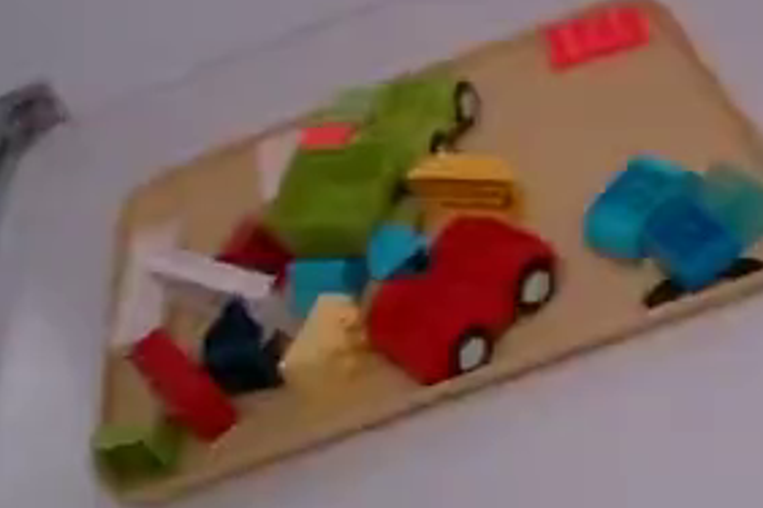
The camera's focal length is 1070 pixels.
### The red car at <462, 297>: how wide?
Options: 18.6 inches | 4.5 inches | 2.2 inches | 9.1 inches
2.2 inches

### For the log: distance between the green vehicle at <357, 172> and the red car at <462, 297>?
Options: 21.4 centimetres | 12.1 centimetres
12.1 centimetres

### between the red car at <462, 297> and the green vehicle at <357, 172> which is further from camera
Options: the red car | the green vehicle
the green vehicle

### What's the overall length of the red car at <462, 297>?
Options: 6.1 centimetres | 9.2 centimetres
9.2 centimetres

